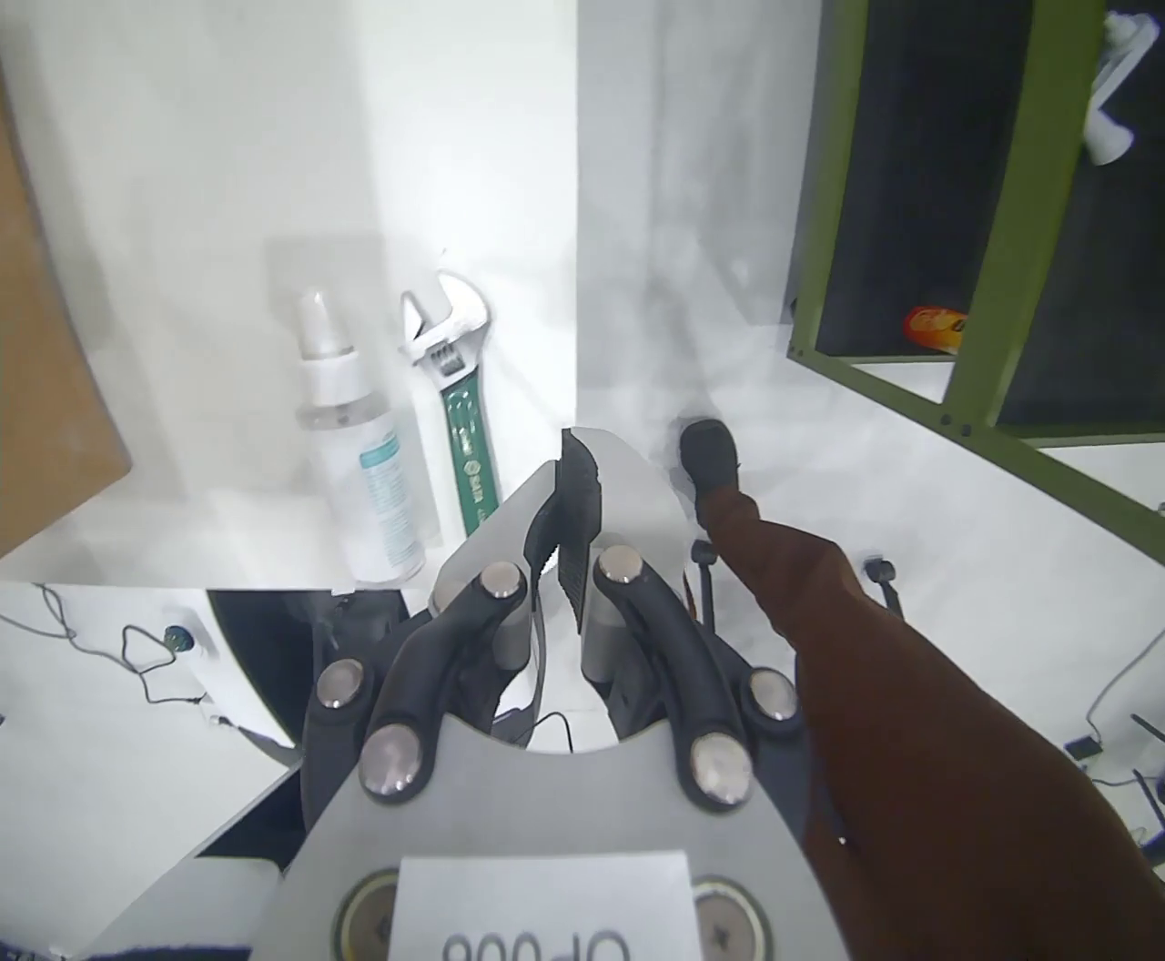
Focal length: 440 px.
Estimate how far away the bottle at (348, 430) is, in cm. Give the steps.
True size ≈ 13.7 cm
Endpoints: (303, 295), (400, 582)
Apparent size = √((400 − 303)² + (582 − 295)²) = 303 px
Distance from the camera = focal length × true size ÷ apparent size = 440 × 13.7 ÷ 303 = 19.9 cm
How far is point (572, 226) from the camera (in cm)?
17.5
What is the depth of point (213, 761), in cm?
142.7
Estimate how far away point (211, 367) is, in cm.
20.6
